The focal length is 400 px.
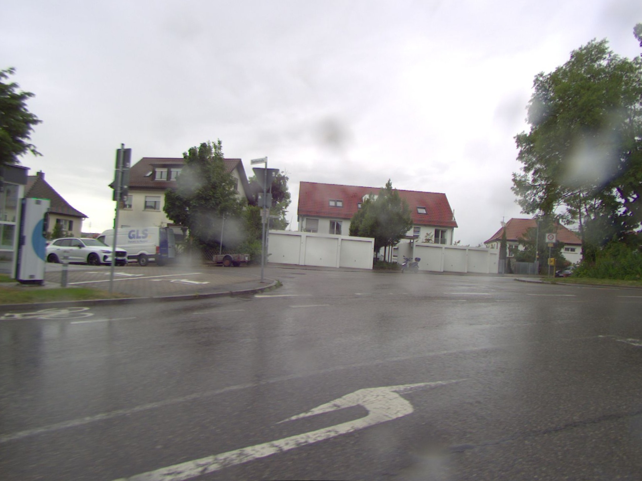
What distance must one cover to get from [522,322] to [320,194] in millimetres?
46238

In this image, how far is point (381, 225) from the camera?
34285mm

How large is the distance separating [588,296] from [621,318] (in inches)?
149

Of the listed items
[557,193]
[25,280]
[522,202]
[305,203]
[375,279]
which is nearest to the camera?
[25,280]

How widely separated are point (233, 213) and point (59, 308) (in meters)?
24.3

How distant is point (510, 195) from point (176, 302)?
26590mm

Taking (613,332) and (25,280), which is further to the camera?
(25,280)

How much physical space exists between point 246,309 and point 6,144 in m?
5.90

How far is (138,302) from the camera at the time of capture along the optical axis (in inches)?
306

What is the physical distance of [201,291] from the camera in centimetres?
901

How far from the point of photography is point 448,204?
2119 inches

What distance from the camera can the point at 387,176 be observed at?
35.6 m

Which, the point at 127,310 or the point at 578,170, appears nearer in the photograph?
the point at 127,310

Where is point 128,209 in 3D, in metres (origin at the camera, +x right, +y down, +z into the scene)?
(-19.09, -2.95, 38.53)

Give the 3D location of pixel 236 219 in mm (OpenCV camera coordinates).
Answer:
(-6565, -1555, 30253)

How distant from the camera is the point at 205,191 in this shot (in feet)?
83.2

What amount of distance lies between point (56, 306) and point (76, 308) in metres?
0.43

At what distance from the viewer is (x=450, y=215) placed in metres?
51.6

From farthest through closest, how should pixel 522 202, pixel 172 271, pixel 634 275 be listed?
pixel 522 202 → pixel 634 275 → pixel 172 271

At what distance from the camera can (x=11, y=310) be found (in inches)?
253

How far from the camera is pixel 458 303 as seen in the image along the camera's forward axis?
9.36 m

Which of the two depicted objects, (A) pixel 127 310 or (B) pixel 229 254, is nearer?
(A) pixel 127 310

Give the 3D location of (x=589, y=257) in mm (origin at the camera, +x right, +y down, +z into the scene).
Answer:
(17853, 1116, 26939)
